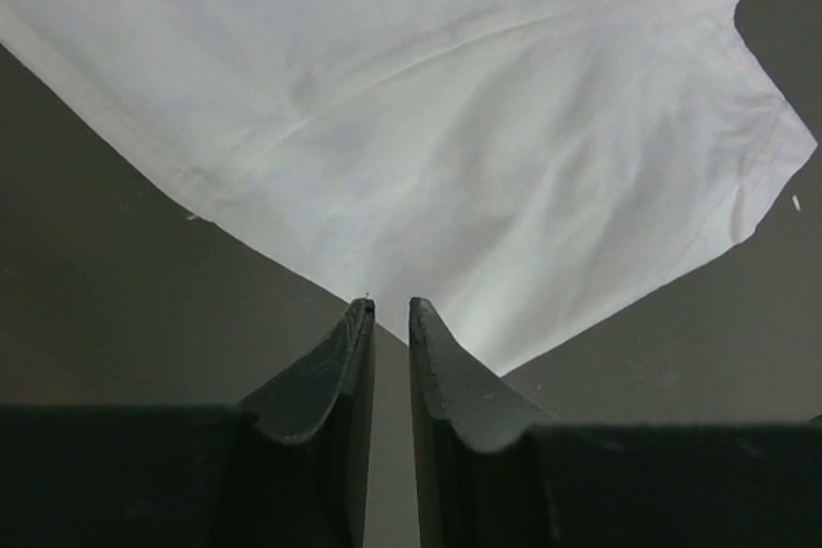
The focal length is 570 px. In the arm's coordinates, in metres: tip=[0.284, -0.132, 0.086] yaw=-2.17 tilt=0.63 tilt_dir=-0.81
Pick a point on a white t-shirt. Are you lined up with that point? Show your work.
White t-shirt: at (490, 104)
Where the gripper would land if lowered vertically: (364, 243)
Offset right in the image ≈ 0.046 m
Offset up in the image ≈ 0.051 m
Image right, in the arm's axes = (cos(yaw), sin(yaw)) = (cos(-2.17), sin(-2.17)) = (-0.564, -0.826)
Image up, in the arm's axes = (-sin(yaw), cos(yaw)) = (0.826, -0.564)
Move = offset right * image right + offset up * image up = 0.046 * (-0.564, -0.826) + 0.051 * (0.826, -0.564) = (0.016, -0.067) m
Goal = tip + move = (0.284, -0.132) + (0.016, -0.067) = (0.300, -0.199) m
Length of the move = sqrt(0.016^2 + (-0.067)^2) = 0.069 m
Lined up (within 0.02 m)? 0.069 >= 0.02, so no
